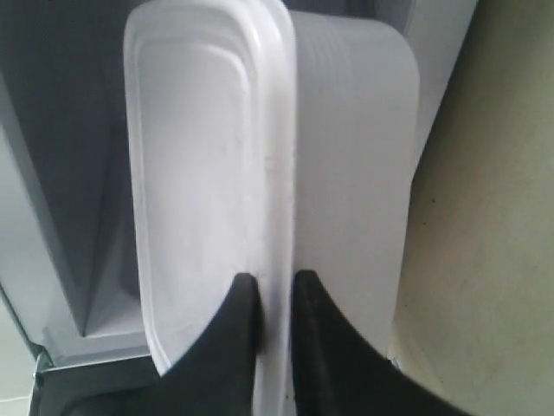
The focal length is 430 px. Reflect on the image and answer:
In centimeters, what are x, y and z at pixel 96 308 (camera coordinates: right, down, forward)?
(-12.6, 8.3, 30.3)

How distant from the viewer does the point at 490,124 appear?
0.717ft

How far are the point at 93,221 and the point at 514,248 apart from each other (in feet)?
0.948

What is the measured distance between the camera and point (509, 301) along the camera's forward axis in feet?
0.710

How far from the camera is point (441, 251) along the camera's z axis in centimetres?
27.3

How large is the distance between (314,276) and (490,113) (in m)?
0.157

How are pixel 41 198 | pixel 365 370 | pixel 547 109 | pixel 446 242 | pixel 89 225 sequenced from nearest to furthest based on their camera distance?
pixel 365 370
pixel 547 109
pixel 41 198
pixel 446 242
pixel 89 225

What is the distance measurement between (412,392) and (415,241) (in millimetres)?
250

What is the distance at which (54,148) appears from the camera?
249 mm

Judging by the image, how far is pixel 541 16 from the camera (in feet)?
0.599

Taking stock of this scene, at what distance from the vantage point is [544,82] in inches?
7.25

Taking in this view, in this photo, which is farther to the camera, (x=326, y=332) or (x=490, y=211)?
(x=490, y=211)

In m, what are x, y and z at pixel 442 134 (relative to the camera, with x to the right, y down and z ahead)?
(0.101, -0.034, 0.259)

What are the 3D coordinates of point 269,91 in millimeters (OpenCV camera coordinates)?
(-1, -24, 104)

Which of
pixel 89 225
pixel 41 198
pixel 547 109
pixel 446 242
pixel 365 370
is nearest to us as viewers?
pixel 365 370

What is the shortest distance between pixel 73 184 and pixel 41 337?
0.327 feet

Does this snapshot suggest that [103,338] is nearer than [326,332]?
No

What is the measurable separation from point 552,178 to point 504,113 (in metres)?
0.041

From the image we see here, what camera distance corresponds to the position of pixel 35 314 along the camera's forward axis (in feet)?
0.856

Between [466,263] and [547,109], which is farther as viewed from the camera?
[466,263]

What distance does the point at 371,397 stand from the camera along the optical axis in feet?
0.206

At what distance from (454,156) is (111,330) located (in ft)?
0.816

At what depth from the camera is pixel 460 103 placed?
241mm
